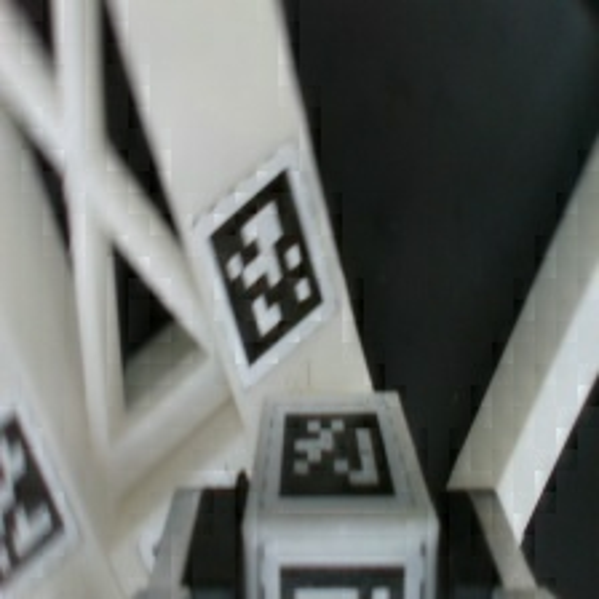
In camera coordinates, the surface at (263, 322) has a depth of 0.099 m.
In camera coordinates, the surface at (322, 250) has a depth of 0.097 m.
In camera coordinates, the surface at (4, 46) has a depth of 0.096 m.
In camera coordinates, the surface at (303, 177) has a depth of 0.094 m.
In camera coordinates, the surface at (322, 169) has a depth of 0.191 m.
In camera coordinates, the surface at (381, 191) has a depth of 0.195 m.
